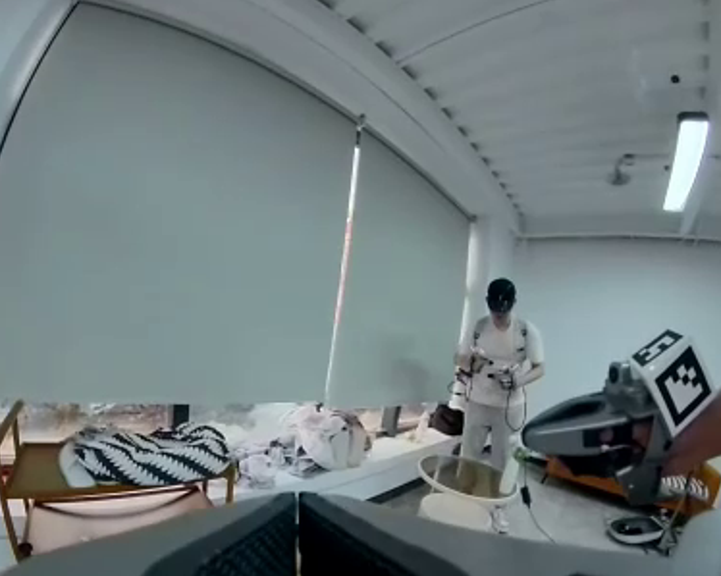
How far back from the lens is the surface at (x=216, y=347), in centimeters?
About 117cm from the camera.
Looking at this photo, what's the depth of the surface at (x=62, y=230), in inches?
30in, roughly.
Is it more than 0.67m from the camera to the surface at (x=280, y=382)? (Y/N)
Y
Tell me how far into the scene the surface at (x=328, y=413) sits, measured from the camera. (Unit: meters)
Roughly 1.56m.
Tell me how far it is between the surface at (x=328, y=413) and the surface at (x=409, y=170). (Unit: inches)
75in
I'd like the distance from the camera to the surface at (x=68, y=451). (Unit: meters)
0.48m from the camera.
